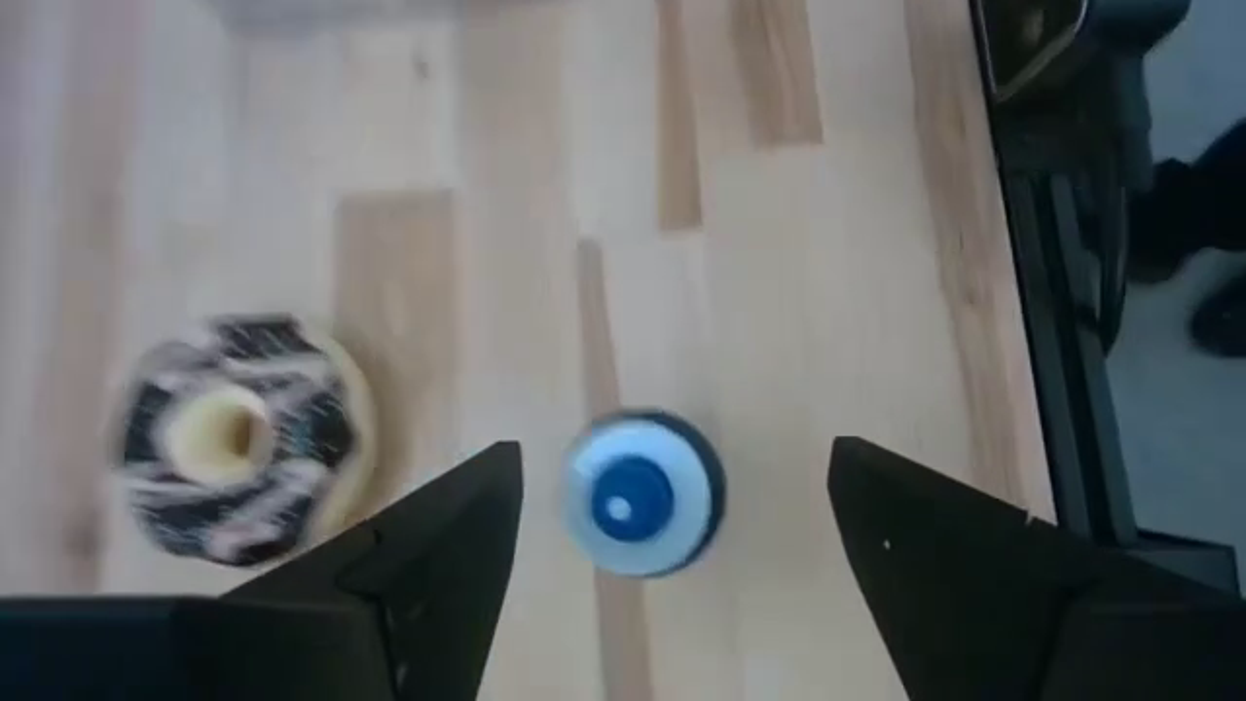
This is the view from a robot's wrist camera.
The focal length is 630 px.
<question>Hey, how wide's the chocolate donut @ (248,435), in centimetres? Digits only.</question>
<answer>7.8</answer>
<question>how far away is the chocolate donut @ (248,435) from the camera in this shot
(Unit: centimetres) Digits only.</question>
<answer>19.7</answer>
